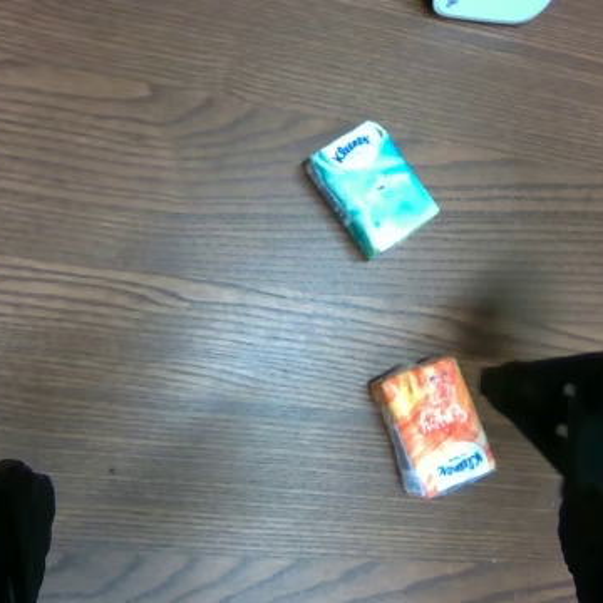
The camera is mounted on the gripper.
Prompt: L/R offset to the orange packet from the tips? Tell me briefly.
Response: Probably 0.072 m to the right.

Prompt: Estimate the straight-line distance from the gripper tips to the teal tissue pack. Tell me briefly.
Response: I'd put it at 0.265 m.

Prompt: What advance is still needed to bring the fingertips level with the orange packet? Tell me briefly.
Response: I'd say 0.199 m.

